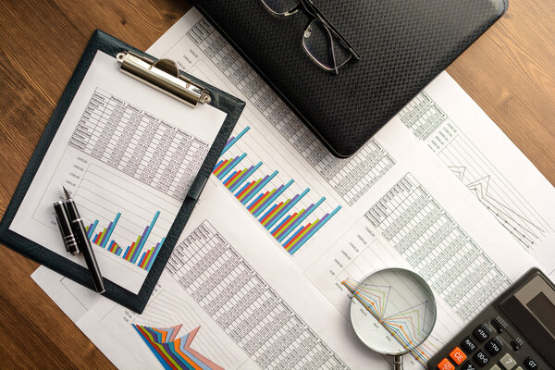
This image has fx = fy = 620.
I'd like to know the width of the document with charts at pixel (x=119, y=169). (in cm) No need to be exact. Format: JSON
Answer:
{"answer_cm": 15}
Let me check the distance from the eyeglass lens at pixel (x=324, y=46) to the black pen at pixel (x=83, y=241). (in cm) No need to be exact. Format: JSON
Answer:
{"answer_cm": 31}
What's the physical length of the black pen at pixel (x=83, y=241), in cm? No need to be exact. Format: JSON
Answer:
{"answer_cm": 11}
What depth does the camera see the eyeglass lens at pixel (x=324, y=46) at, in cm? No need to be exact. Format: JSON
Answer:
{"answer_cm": 62}
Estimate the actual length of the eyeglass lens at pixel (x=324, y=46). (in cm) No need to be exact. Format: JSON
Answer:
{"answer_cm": 5}
